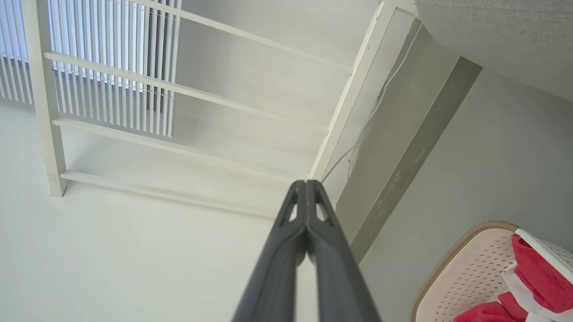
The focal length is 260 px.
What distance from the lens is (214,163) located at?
1.026 meters

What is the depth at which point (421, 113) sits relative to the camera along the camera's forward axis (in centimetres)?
66.6

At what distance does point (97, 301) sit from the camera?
82.9cm

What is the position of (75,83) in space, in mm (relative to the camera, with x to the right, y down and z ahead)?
(-653, -239, 811)

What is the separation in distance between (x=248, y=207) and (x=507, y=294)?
77.4 cm

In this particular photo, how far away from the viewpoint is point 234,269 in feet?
3.143

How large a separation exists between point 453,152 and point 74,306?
120.8cm

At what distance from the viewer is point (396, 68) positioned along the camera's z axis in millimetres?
854

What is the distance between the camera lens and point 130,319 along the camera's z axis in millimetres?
839

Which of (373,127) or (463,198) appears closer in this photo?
(463,198)

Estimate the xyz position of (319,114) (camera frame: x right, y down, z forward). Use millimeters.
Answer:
(134, -187, 1048)

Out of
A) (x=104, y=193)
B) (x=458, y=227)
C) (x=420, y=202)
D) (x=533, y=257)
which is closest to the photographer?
(x=533, y=257)

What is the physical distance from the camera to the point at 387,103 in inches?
33.59

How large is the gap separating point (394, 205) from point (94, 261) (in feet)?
3.264

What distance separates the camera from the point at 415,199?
717mm

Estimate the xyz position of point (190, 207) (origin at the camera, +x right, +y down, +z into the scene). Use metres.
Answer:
(-0.354, 0.174, 0.972)

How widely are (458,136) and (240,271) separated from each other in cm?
83.4

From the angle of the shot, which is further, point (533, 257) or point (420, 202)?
point (420, 202)

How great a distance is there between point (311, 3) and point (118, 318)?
121.3cm

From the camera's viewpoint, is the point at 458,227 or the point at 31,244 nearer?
the point at 458,227

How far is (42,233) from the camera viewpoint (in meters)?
0.846

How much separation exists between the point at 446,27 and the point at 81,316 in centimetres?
118.7

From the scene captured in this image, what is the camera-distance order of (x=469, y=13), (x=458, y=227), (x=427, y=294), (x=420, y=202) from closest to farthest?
(x=469, y=13) < (x=427, y=294) < (x=458, y=227) < (x=420, y=202)
